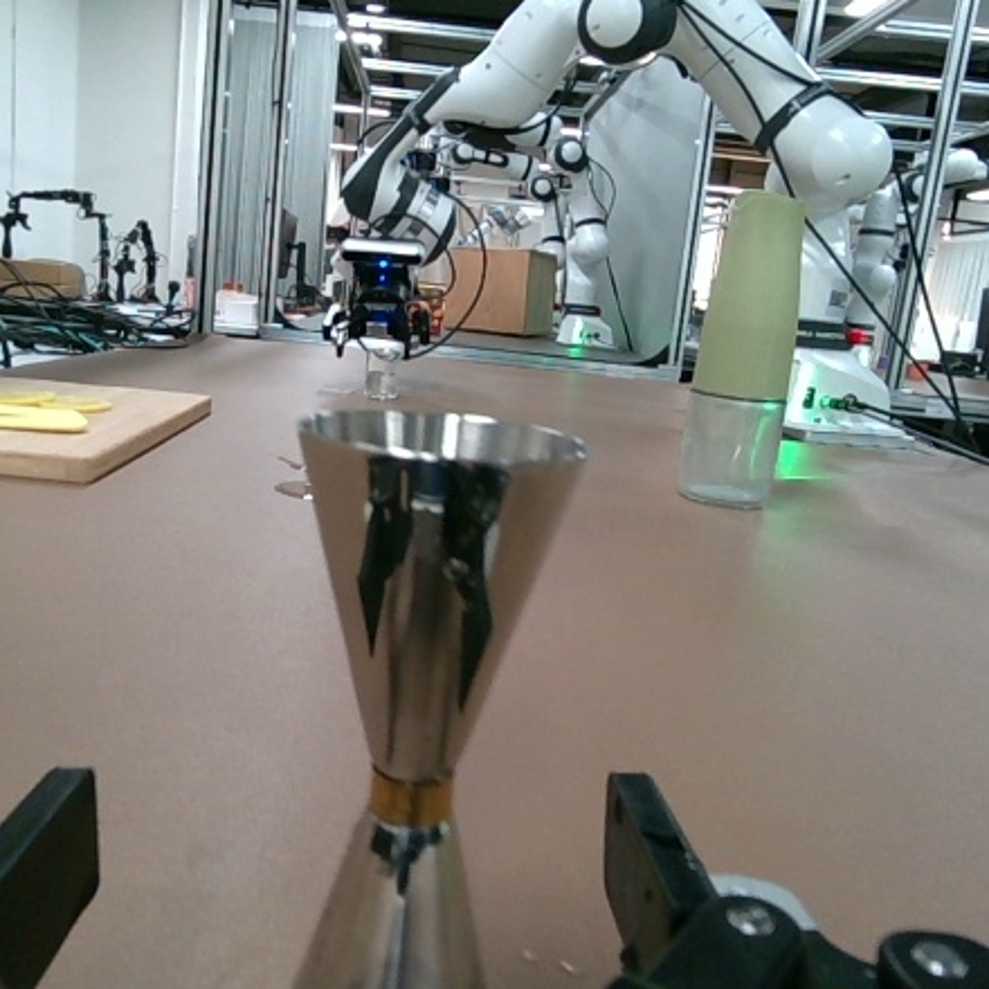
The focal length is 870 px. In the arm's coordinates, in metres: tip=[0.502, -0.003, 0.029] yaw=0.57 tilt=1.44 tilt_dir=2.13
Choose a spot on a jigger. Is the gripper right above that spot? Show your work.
Jigger: at (425, 695)
Spot straight below the gripper: (348, 882)
Error right in the picture ≈ 0.010 m
Error up in the picture ≈ -0.018 m (measured in the arm's xy plane; from this camera angle, the point appears above the landing spot)
Picture right, in the arm's axes = (cos(yaw), sin(yaw)) = (cos(0.57), sin(0.57)) = (0.842, 0.540)
Picture up, in the arm's axes = (-sin(yaw), cos(yaw)) = (-0.540, 0.842)
Move = error right · picture right + error up · picture up = 0.010 · (0.842, 0.540) + (-0.018) · (-0.540, 0.842) = (0.018, -0.010) m
Goal = tip + move = (0.502, -0.003) + (0.018, -0.010) = (0.520, -0.013) m
Length of the move = √(0.018² + (-0.010)²) = 0.021 m
Lined up (within 0.02 m)? 0.021 ≥ 0.02, so no
